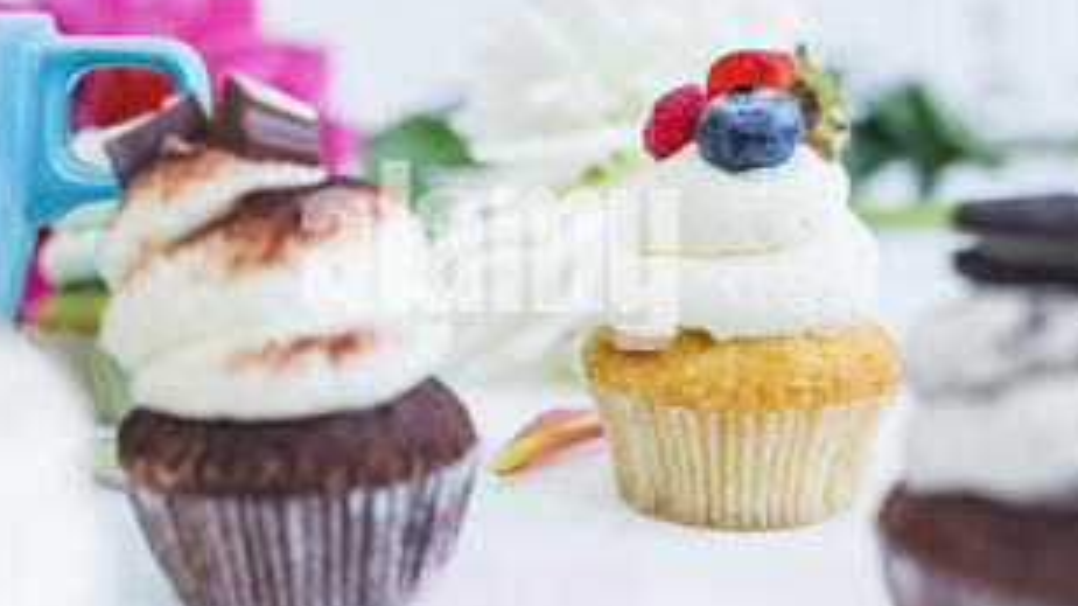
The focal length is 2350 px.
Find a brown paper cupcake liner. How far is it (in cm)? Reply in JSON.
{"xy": [306, 548], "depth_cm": 44.6}
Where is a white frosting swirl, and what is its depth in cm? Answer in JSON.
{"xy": [271, 303], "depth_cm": 44.2}
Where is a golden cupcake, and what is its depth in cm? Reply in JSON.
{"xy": [743, 310], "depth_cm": 51.3}
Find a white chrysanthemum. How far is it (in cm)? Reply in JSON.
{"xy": [607, 68], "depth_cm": 60.9}
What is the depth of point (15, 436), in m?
0.38
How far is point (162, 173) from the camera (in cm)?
45.6
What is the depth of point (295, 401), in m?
0.44
